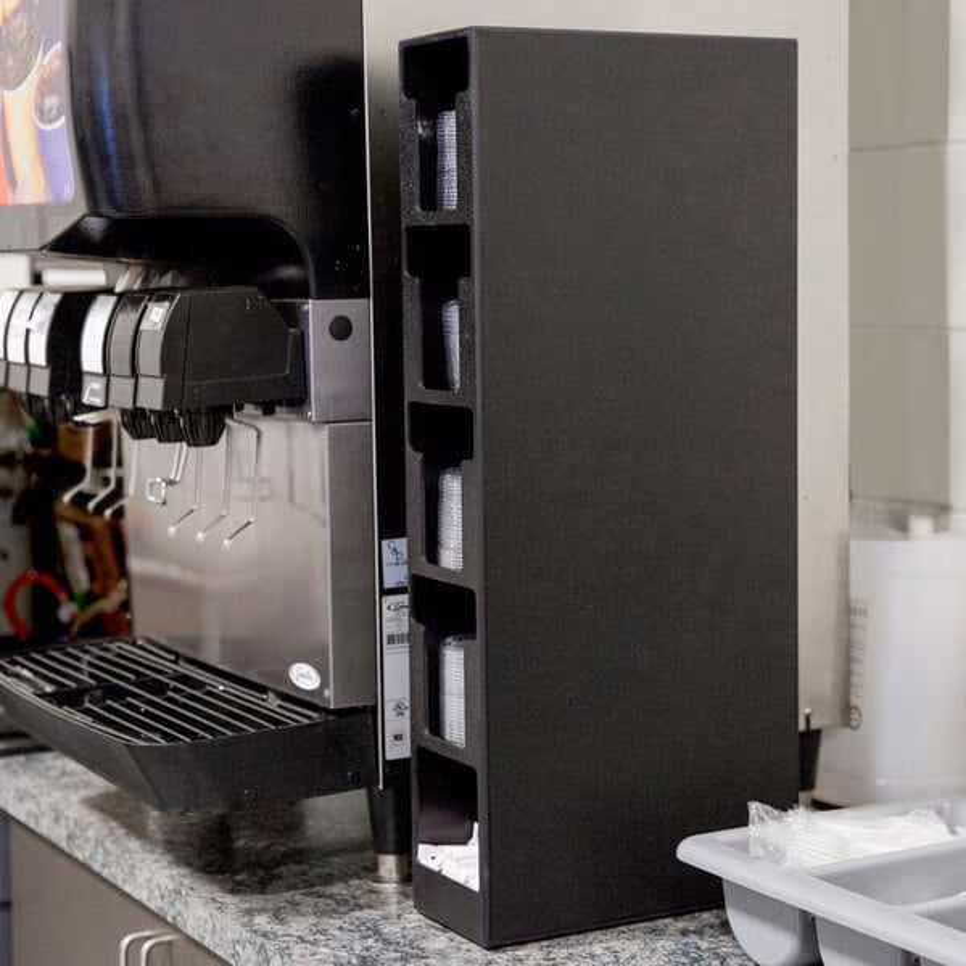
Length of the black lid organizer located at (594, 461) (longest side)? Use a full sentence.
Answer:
The real-world length of the black lid organizer located at (594, 461) comes to approximately 0.61 metres.
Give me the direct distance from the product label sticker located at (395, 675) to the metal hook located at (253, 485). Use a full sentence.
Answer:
In the real scene, the product label sticker located at (395, 675) and the metal hook located at (253, 485) are separated by 0.21 metres, point to point.
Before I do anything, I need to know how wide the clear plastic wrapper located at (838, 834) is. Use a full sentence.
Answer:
A gripper closing on the clear plastic wrapper located at (838, 834) needs an opening of about 0.03 metres.
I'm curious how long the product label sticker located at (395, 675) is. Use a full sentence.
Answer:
The estimate for the length of the product label sticker located at (395, 675) is 0.12 metres.
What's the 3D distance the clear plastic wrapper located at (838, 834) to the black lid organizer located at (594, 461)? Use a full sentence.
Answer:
Taking depth into account, the clear plastic wrapper located at (838, 834) and the black lid organizer located at (594, 461) are 0.30 metres apart.
